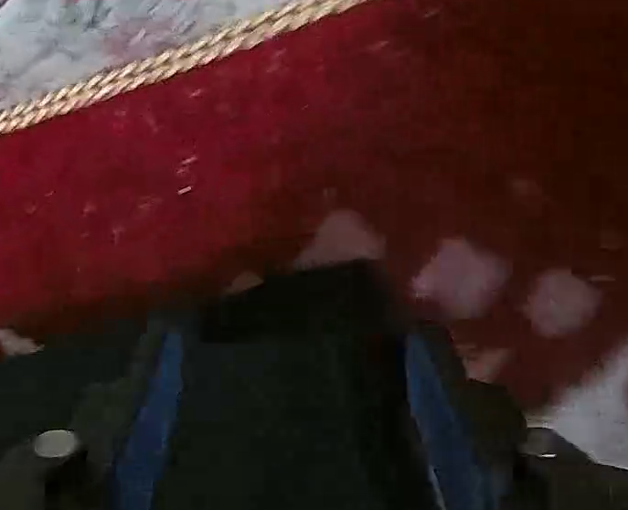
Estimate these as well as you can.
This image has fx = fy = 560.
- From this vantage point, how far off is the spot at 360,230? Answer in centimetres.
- 15.2 cm.
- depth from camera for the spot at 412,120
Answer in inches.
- 5.9 in.
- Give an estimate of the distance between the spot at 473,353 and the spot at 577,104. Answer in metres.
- 0.068 m.
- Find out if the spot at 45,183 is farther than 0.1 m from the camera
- Yes.
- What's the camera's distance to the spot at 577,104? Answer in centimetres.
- 13.0 cm.
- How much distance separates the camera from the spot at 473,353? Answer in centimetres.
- 13.6 cm.
